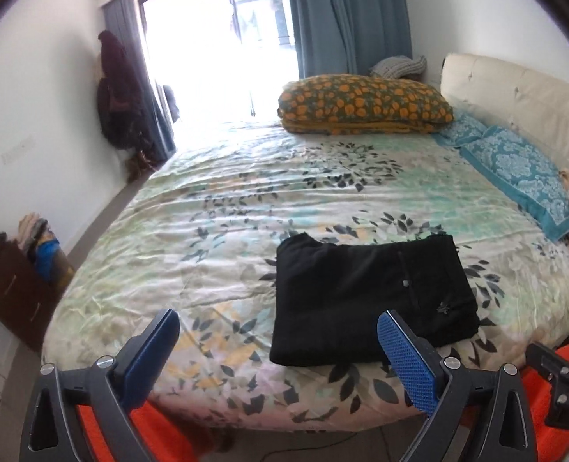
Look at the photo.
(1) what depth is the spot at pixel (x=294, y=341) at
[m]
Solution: about 0.283 m
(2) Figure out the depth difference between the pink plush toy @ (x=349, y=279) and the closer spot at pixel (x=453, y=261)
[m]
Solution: There isn't a pink plush toy in this view.
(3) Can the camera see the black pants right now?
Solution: yep
